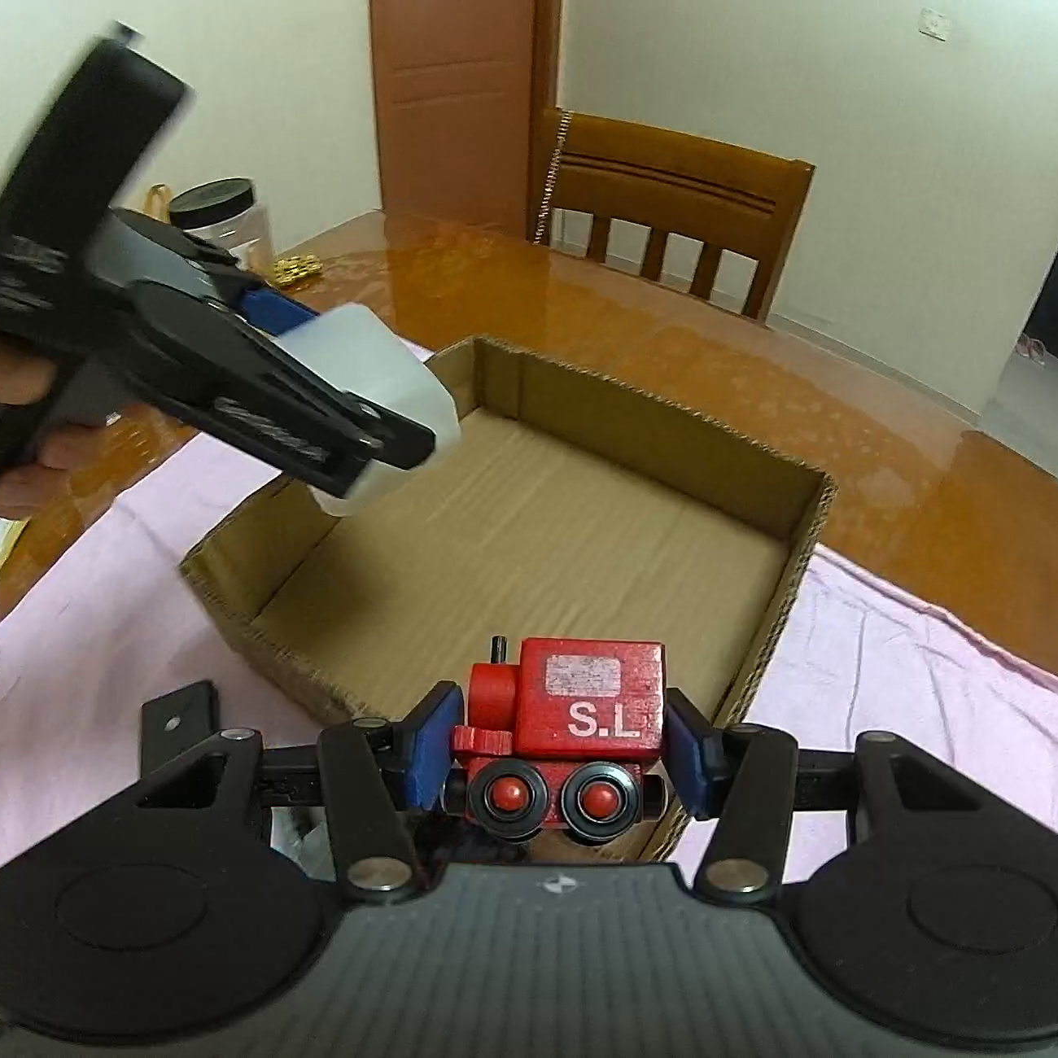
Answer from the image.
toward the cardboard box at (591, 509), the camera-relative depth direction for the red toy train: farther
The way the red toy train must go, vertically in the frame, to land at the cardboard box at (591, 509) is up.
